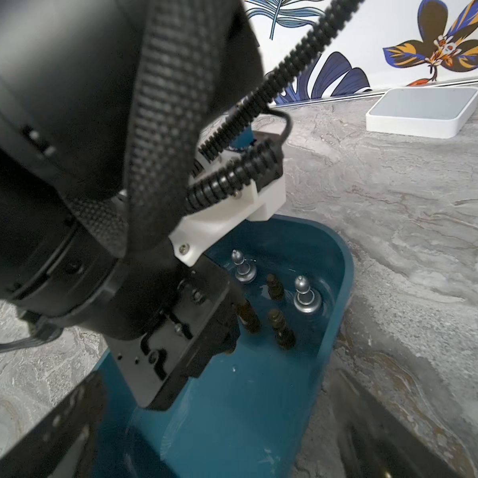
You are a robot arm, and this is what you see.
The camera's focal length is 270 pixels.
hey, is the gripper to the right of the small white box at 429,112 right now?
No.

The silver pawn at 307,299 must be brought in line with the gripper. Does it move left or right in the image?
Left.

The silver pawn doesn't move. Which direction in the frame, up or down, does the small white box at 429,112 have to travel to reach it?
Down.

